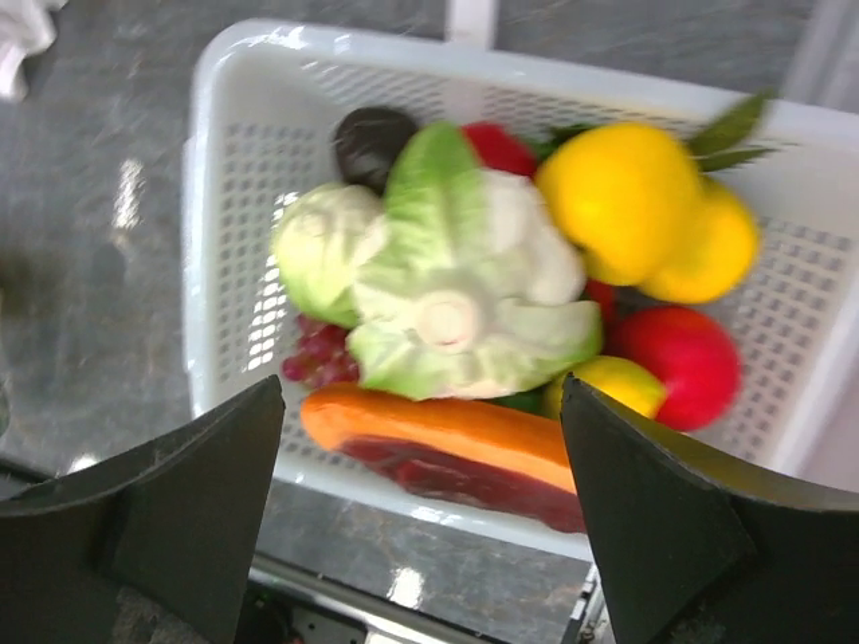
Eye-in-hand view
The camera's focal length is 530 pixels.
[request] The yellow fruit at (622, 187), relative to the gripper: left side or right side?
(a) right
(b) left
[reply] a
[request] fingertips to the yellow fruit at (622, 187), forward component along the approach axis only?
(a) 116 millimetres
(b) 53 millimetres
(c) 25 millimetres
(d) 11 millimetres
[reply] a
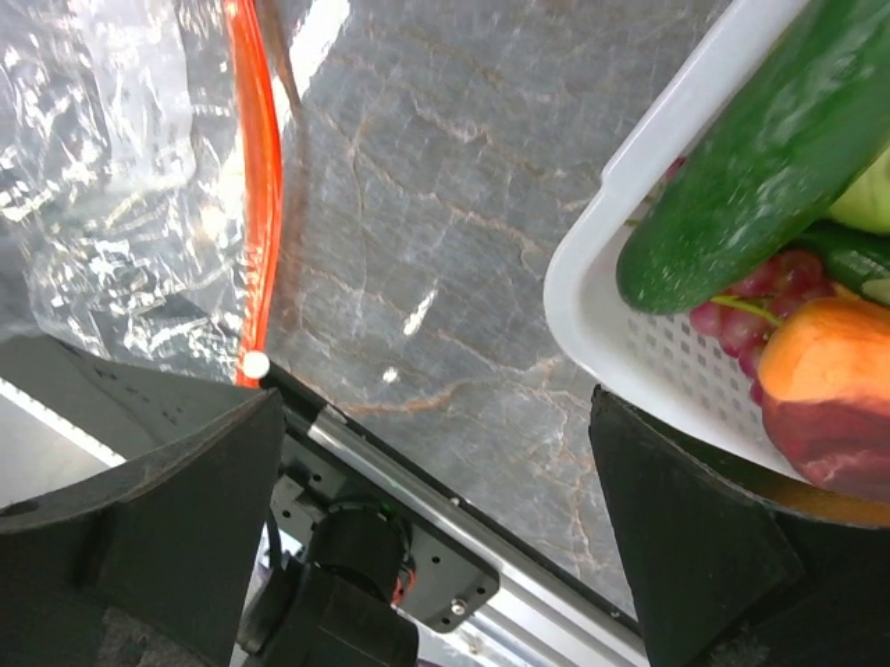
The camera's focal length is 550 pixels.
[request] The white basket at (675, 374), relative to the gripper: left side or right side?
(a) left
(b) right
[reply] b
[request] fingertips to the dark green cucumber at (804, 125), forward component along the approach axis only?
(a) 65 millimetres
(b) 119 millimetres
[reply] a
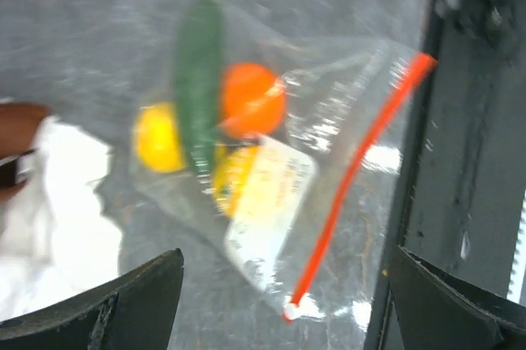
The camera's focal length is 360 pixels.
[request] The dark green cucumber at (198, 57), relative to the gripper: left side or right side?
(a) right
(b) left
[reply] b
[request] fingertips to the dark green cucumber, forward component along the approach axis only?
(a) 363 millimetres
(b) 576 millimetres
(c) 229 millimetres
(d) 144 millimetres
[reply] c
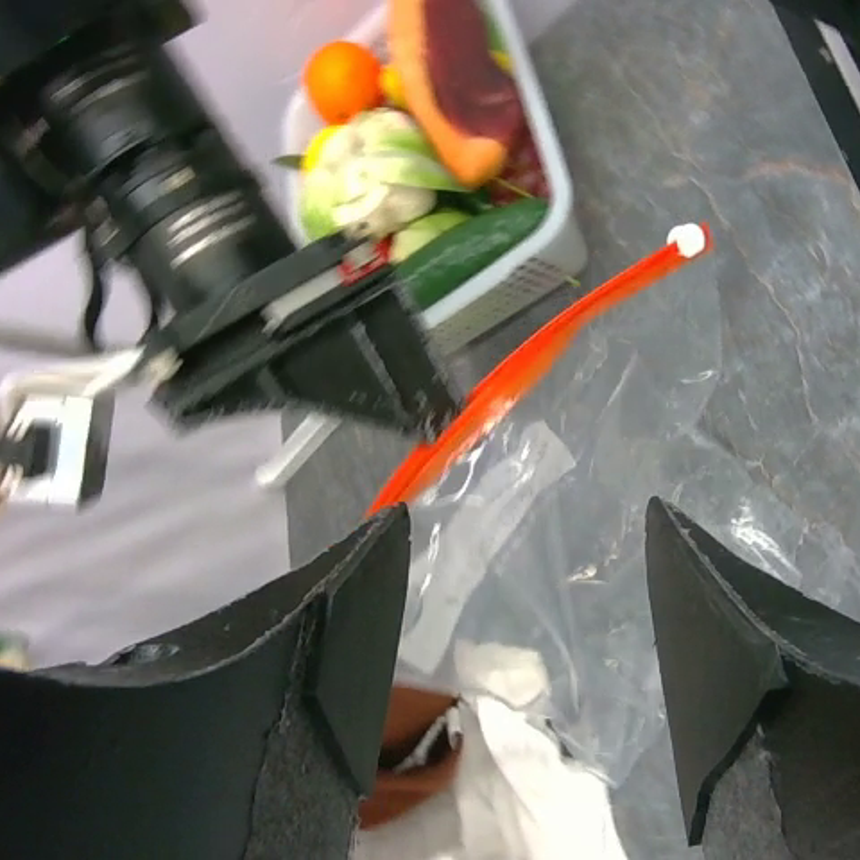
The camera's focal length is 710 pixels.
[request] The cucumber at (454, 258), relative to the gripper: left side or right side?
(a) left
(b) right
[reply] a
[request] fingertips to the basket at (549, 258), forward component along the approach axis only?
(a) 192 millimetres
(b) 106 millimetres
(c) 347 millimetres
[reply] c
